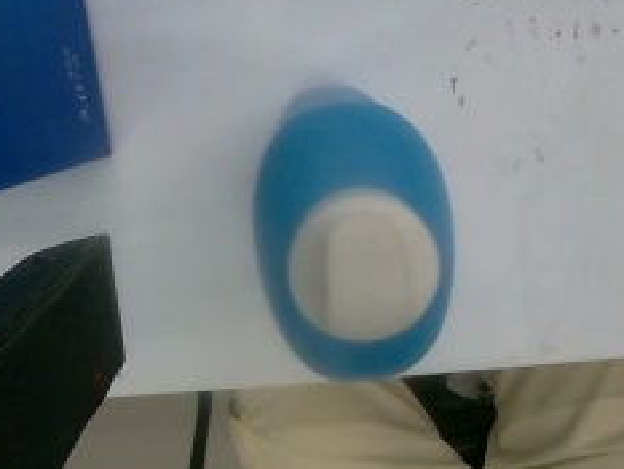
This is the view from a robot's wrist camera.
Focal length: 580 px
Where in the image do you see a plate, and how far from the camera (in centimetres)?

I can't answer that: there isn't a plate in the photo.

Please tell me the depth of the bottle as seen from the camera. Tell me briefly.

It's about 11.2 centimetres away.

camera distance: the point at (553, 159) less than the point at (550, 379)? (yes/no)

yes

